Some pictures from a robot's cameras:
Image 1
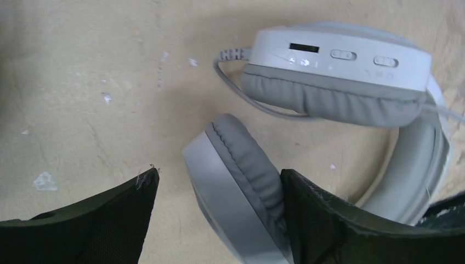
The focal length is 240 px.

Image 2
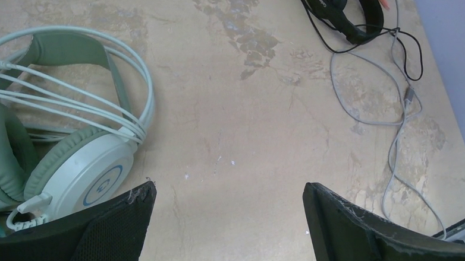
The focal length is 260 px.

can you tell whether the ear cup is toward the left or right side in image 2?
left

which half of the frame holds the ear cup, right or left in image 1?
right

